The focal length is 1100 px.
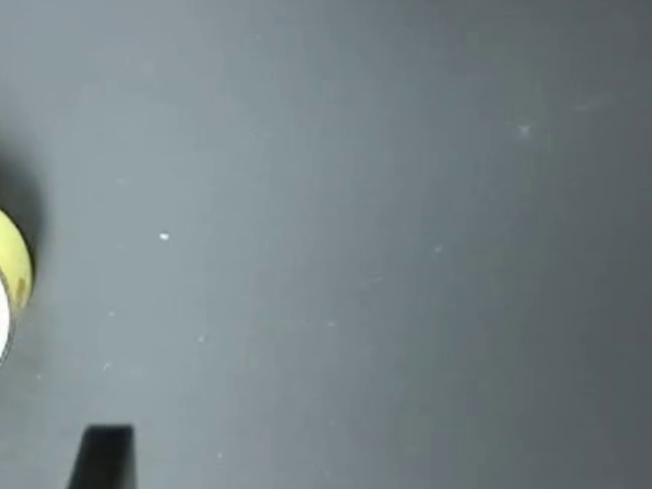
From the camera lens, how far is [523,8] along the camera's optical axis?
57.2 centimetres

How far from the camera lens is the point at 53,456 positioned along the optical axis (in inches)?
23.87

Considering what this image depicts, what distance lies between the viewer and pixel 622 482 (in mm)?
639

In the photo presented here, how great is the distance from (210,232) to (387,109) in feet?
0.367

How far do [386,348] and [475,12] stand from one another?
0.180 meters

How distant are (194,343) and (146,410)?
4.8cm

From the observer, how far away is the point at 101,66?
0.560 metres

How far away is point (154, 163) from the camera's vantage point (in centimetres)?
57.4

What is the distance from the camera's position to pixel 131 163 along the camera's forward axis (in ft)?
1.878

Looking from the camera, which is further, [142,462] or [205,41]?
[142,462]

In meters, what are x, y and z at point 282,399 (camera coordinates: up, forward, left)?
(-0.087, 0.610, 0.025)

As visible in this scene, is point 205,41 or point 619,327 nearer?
point 205,41

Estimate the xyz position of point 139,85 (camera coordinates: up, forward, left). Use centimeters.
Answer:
(8.1, 56.4, 9.5)

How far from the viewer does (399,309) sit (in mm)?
603

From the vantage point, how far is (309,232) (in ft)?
1.934

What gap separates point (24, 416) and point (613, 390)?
328 millimetres

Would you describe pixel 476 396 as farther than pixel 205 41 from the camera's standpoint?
Yes

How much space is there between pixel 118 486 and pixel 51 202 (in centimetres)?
45.9

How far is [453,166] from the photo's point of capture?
23.15 inches

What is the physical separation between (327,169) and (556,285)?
0.459 feet

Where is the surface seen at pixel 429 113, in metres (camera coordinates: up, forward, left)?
(0.066, 0.580, -0.052)
